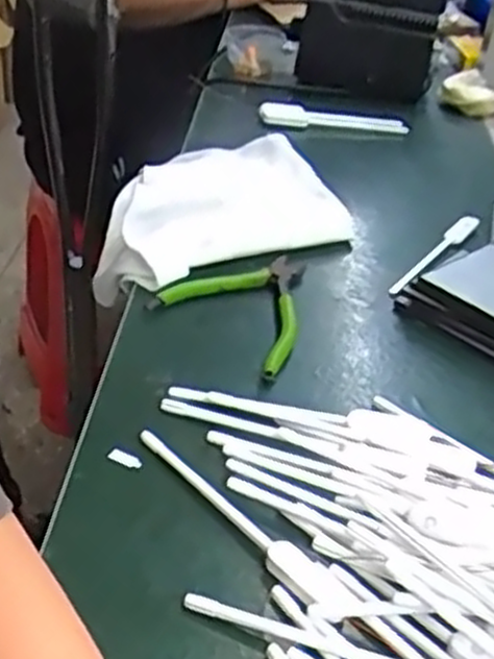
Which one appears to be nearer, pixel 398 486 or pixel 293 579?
pixel 293 579

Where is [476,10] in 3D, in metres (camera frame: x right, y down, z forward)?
(0.320, -0.443, 1.214)

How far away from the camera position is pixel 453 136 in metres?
0.829

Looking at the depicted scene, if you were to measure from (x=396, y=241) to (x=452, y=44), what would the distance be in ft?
1.483

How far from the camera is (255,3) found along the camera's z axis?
1.142 metres

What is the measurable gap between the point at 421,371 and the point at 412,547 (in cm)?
18.1

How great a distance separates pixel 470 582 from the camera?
13.44 inches

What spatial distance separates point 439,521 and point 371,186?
1.422 ft

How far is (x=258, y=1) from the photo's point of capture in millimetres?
1139

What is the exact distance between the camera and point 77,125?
92.0cm

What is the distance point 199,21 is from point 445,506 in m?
0.921

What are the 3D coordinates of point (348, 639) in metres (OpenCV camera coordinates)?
(0.042, 0.129, 0.339)

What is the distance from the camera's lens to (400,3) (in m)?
0.874

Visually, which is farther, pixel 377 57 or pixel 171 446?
pixel 377 57

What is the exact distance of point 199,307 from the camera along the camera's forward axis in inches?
21.69

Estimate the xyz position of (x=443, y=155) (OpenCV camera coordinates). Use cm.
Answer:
(18.0, -15.8, 78.7)

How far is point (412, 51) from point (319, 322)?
0.459 m

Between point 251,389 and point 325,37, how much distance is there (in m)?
0.557

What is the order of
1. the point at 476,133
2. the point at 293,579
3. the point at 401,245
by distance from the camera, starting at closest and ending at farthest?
the point at 293,579 < the point at 401,245 < the point at 476,133

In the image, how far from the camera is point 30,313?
4.979ft

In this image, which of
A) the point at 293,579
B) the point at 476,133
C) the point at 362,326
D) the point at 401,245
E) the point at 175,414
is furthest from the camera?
the point at 476,133

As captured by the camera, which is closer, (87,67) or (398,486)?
(398,486)

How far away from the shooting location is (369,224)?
704 millimetres
